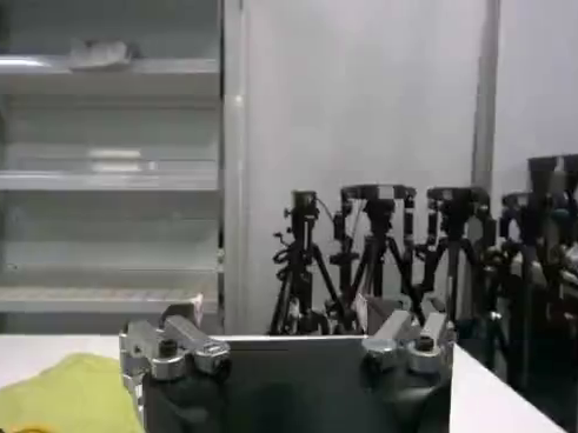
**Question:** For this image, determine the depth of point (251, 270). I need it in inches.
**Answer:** 65.9 in.

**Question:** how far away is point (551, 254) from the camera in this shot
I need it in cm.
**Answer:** 126.8 cm or so.

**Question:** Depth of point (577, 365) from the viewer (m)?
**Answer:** I'd estimate 1.285 m.

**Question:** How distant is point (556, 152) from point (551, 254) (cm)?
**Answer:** Close to 76.8 cm.

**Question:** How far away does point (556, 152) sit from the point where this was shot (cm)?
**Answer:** 180.2 cm.

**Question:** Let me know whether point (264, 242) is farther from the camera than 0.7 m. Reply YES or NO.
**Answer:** YES

